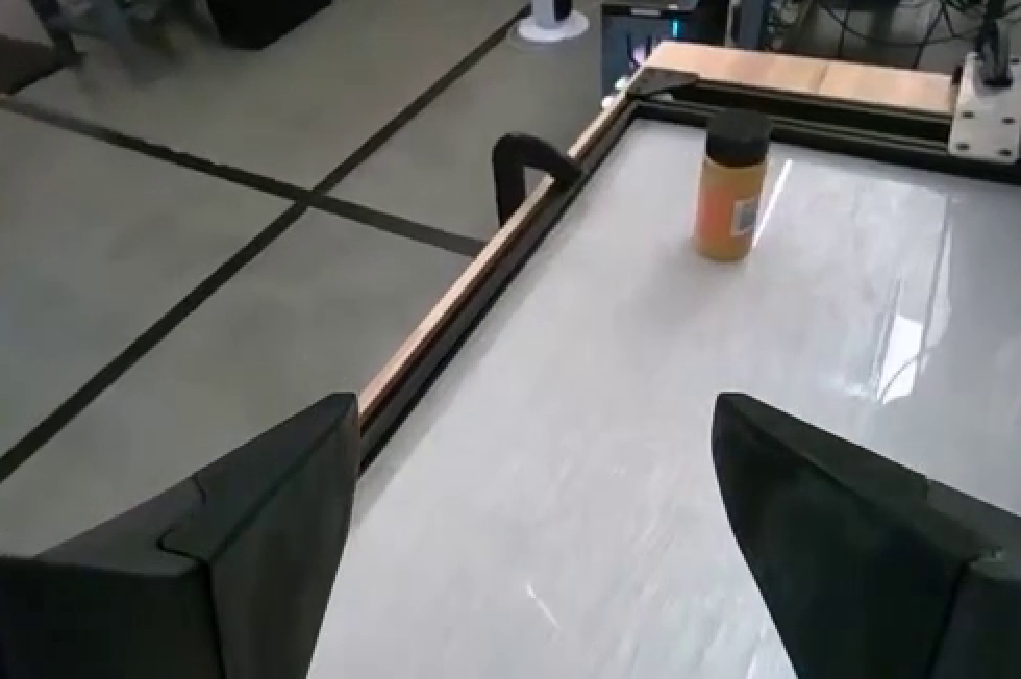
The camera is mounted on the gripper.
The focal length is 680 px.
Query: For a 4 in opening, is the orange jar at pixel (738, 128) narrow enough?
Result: yes
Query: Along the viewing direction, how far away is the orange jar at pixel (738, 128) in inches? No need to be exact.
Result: 19 in
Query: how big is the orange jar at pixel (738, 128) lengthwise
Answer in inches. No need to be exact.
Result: 5 in
